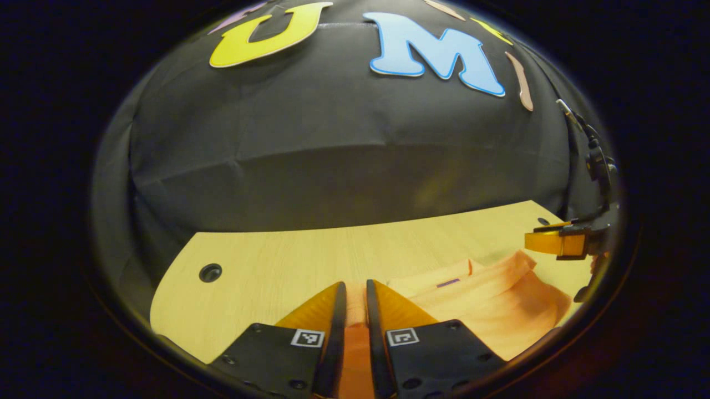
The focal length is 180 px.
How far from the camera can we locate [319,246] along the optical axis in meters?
0.306

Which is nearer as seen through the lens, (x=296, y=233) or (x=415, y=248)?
(x=415, y=248)

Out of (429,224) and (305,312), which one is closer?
(305,312)

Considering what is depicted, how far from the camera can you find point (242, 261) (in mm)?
258

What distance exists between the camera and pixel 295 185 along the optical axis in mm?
324

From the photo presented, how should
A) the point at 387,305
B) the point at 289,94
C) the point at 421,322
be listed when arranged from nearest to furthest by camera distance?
the point at 421,322 < the point at 387,305 < the point at 289,94

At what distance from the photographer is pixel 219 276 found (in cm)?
21.3

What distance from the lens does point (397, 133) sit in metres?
0.293

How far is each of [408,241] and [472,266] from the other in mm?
130

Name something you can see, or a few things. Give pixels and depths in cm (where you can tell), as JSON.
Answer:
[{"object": "pale wooden table", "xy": [277, 260], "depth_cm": 26.8}, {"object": "orange fabric shirt", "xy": [488, 302]}, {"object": "small purple tag", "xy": [447, 282], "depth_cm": 19.9}]

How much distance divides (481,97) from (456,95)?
0.089 meters

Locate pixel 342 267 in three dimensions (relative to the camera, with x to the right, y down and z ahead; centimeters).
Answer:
(-2.0, 11.1, 25.8)

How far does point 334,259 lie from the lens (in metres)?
0.276

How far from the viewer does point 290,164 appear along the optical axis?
302 millimetres

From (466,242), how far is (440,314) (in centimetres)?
18.9

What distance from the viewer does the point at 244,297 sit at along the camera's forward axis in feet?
0.612

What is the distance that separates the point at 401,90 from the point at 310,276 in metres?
0.395

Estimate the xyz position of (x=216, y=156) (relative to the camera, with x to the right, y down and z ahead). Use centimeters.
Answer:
(-29.0, -11.3, 27.5)
